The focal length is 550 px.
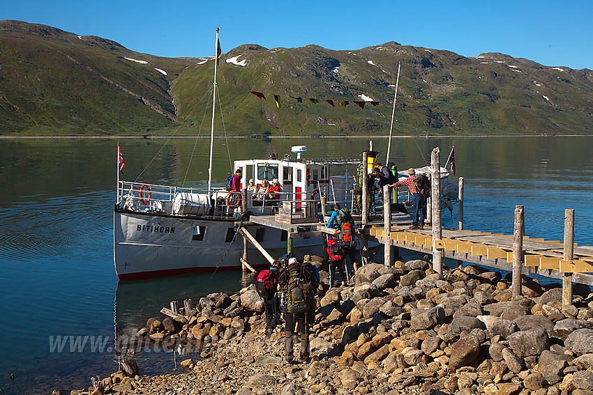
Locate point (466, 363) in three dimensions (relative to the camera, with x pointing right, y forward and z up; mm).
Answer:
(3558, 11547, -3477)

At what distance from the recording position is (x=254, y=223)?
24250mm

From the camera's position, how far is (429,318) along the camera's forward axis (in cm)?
1319

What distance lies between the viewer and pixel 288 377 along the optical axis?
12.4 metres

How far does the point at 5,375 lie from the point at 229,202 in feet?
42.3

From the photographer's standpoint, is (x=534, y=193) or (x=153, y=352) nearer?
(x=153, y=352)

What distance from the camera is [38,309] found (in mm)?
19312

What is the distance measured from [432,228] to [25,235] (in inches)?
913

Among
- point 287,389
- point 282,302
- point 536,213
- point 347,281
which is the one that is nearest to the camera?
point 287,389

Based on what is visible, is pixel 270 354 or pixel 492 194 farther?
pixel 492 194

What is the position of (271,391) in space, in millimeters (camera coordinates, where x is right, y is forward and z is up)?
(-539, 11672, -4120)

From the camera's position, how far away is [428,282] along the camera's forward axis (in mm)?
17016

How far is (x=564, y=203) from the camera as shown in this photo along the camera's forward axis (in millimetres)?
44344

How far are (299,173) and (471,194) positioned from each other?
98.0 ft

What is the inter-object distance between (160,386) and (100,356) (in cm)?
358

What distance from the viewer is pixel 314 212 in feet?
73.6

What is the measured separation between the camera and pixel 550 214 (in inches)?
1532

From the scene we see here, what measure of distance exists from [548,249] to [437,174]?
4014 mm

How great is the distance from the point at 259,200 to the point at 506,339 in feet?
46.8

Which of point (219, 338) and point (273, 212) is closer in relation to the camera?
point (219, 338)

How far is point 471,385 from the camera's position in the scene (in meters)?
11.0

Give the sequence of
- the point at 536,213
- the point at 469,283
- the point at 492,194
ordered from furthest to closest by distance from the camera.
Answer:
the point at 492,194 → the point at 536,213 → the point at 469,283

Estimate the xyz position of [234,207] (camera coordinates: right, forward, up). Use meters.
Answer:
(-2.81, 25.08, -0.44)
